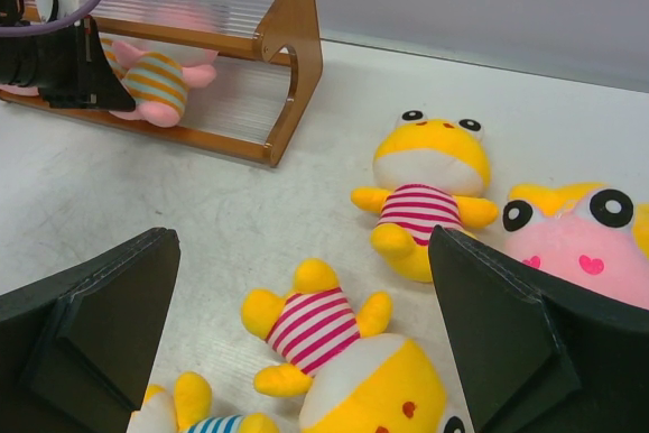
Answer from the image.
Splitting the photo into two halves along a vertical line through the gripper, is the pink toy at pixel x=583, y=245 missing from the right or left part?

left

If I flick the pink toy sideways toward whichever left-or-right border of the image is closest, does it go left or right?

right

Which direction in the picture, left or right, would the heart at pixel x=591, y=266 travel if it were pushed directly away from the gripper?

right

